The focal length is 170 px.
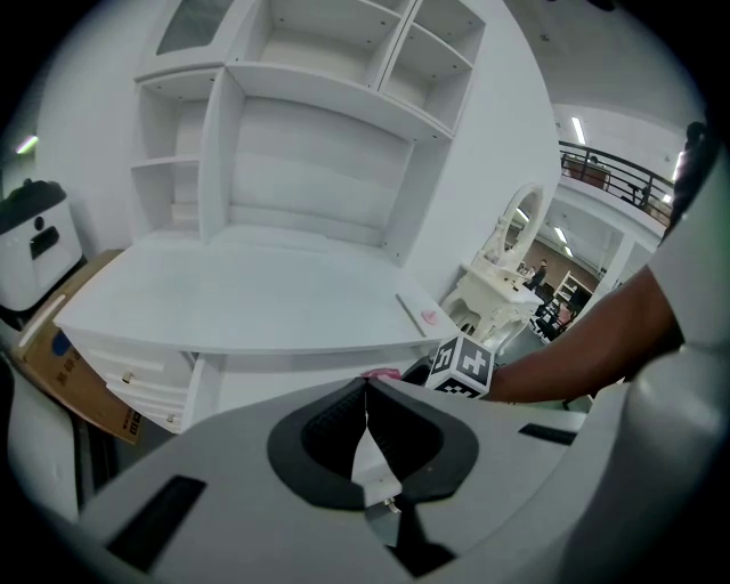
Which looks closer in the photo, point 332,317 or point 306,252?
point 332,317

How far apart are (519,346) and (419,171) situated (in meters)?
2.824

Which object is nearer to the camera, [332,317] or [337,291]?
[332,317]

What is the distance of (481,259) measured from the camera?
45.15 inches

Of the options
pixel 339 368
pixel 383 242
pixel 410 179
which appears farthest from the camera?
pixel 383 242

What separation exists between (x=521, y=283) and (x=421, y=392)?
2.019 m

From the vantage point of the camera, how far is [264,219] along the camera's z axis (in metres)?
0.615

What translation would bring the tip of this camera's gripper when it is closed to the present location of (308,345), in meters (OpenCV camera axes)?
(-0.097, 0.031, 0.156)

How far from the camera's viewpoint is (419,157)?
58.5 cm

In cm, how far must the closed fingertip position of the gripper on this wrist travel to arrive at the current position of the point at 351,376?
30.8

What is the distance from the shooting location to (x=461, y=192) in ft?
2.676

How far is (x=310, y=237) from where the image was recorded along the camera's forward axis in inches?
25.74

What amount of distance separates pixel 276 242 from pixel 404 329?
0.491m

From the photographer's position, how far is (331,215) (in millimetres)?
704

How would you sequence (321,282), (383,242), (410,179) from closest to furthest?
(321,282)
(410,179)
(383,242)

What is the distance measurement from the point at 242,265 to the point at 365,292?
1.075 ft

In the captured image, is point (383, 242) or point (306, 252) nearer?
point (306, 252)

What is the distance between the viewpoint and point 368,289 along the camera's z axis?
0.471 metres

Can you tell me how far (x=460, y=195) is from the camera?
32.58 inches

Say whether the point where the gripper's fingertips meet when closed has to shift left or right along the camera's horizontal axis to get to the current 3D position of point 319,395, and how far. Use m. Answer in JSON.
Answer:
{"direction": "left", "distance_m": 0.030}

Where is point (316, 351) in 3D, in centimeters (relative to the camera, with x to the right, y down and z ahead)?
(-7.7, 9.6, 26.9)

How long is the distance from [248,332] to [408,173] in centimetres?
80.6

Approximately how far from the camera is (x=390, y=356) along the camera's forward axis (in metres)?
0.464

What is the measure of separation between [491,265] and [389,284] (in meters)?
1.029

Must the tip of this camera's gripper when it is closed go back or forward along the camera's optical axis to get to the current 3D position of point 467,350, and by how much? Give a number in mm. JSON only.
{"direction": "forward", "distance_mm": 92}

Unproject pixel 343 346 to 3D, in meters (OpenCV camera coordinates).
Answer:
(-0.033, 0.091, 0.286)

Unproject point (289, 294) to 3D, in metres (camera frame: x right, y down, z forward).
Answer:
(-0.159, 0.004, 0.352)
